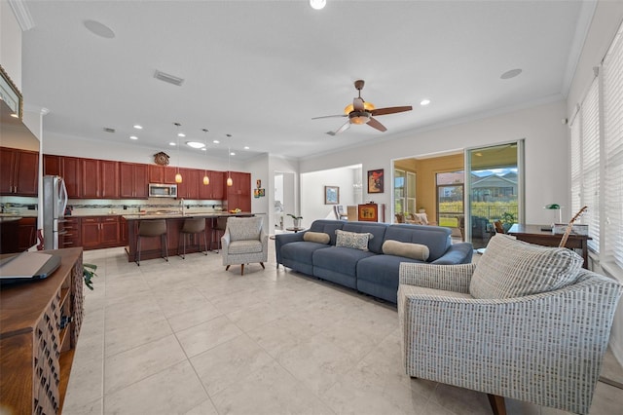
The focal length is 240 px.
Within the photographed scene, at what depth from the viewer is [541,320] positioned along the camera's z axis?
1083 mm

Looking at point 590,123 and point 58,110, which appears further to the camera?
point 58,110

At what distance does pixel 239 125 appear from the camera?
16.5 ft

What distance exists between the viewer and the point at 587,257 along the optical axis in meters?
2.27

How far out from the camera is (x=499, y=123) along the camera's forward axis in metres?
4.30

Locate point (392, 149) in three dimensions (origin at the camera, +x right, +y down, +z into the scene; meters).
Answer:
(2.01, -1.43, 5.91)

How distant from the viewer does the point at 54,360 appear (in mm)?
1087

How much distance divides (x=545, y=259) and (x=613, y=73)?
1.82 metres

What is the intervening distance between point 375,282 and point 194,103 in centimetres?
389

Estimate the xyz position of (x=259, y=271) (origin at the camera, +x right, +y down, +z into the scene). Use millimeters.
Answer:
(-847, 1037, 3889)

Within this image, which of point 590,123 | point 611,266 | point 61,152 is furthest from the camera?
point 61,152

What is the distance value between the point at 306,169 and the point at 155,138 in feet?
14.6

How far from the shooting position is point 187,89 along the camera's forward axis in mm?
3449

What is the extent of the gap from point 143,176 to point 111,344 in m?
5.97

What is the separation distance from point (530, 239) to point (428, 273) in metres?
1.48

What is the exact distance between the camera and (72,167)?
5.64 m

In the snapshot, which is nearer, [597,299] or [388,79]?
[597,299]

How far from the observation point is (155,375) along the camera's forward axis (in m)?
1.56

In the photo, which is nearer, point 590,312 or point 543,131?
point 590,312

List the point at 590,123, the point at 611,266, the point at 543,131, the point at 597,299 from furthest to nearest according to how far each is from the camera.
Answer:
1. the point at 543,131
2. the point at 590,123
3. the point at 611,266
4. the point at 597,299

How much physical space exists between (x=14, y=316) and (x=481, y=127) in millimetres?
5931

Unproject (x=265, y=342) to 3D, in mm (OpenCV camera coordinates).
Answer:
(-371, 1082, 1918)

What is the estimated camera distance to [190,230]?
4965 mm
